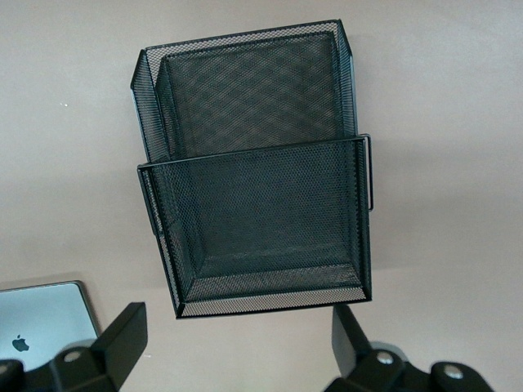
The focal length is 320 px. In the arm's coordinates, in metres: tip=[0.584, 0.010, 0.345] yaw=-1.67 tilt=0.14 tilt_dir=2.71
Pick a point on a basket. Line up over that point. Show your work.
Basket: at (255, 180)
Spot straight below the gripper: (264, 180)
Error right in the image: about -0.014 m
Error up in the image: about 0.003 m
Image right, in the arm's axes = (cos(yaw), sin(yaw)) = (cos(-1.67), sin(-1.67)) = (-0.099, -0.995)
Image up, in the arm's axes = (-sin(yaw), cos(yaw)) = (0.995, -0.099)
Move = error right * image right + error up * image up = -0.014 * (-0.099, -0.995) + 0.003 * (0.995, -0.099) = (0.004, 0.014) m
Target = tip + move = (0.584, 0.010) + (0.004, 0.014) = (0.588, 0.024) m
Length of the move = sqrt(0.004^2 + 0.014^2) = 0.015 m
Already lined up (within 0.02 m)? 0.015 < 0.02, so yes
